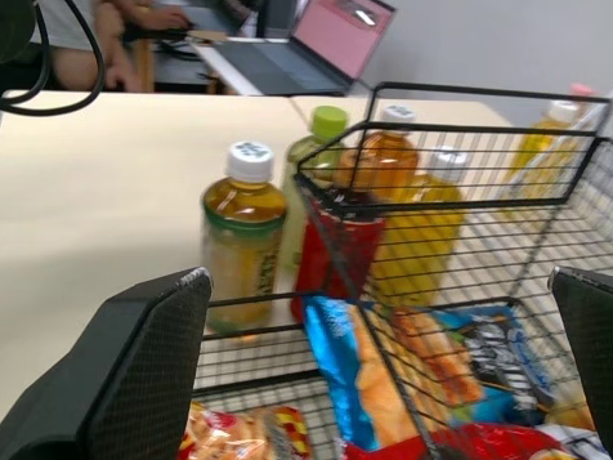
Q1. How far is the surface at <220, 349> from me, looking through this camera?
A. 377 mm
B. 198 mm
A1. A

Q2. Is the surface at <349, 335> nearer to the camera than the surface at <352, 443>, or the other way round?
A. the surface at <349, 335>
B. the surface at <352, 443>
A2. B

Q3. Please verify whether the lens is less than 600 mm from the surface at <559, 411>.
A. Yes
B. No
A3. A

